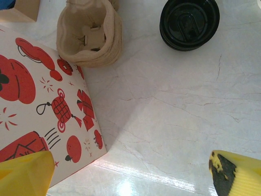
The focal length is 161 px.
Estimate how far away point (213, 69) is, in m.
0.276
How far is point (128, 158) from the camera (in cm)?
31.1
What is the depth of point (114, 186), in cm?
31.6
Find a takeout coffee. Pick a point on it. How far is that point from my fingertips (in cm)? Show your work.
Where the fingertips would meet: at (131, 159), depth ≈ 9.3 cm
Takeout coffee: at (189, 22), depth ≈ 26.7 cm
Forward = object depth - fingertip depth = 26.7 - 9.3 = 17.4 cm
Right of the fingertips ≈ 10.1 cm
Down from the fingertips ≈ -16.3 cm
Straight-line distance = sqrt(forward^2 + right^2 + down^2) = sqrt(17.4^2 + 10.1^2 + (-16.3)^2) = 25.9 cm
